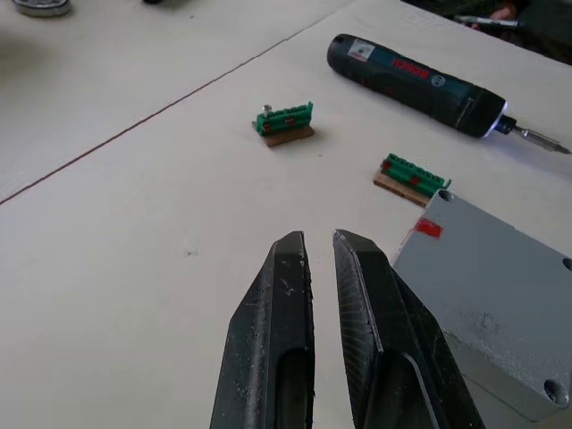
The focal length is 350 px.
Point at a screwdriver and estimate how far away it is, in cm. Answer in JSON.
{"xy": [461, 105], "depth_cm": 31.9}
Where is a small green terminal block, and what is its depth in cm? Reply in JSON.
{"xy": [409, 174], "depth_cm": 25.4}
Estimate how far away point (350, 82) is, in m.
0.355
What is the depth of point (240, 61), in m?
0.342
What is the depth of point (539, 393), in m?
0.117
